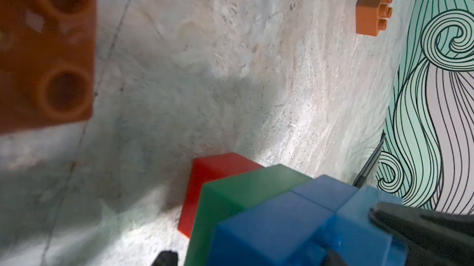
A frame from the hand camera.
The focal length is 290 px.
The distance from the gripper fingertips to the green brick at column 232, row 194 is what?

0.020 m

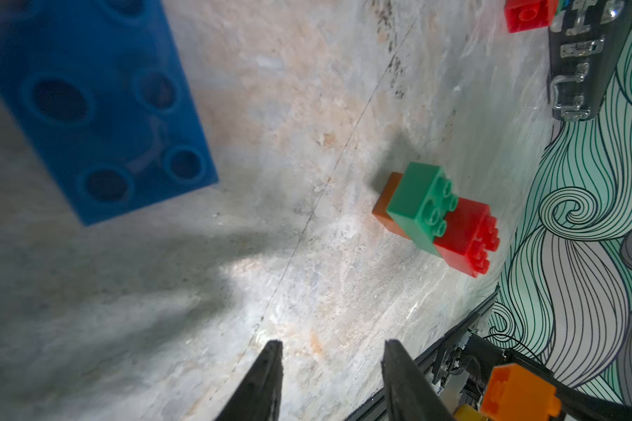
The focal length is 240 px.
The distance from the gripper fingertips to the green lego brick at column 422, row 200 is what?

0.080 m

